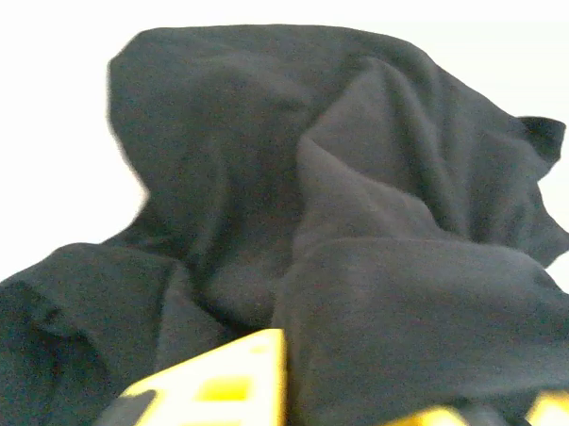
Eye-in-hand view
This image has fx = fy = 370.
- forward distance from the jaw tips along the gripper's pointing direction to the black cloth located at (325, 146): 164 mm
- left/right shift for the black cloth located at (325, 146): 20 mm to the right
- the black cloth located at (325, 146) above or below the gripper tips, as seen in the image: above
